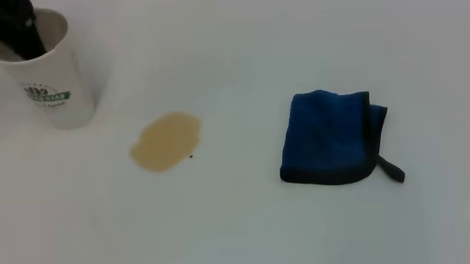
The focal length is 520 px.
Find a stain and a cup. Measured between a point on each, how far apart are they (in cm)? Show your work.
Stain: pixel (166, 141), depth ≈ 62.2 cm
Cup: pixel (51, 85), depth ≈ 57.8 cm
Gap in the image plane ≈ 13.0 cm
Depth gap = 62.2 - 57.8 = 4.4 cm
Total distance = sqrt(gap in the image plane^2 + depth gap^2) = sqrt(13.0^2 + 4.4^2) = 13.7 cm
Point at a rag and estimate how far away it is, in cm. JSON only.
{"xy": [330, 135], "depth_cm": 59.1}
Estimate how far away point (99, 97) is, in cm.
66.9
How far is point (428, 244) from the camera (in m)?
0.52
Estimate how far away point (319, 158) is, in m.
0.58
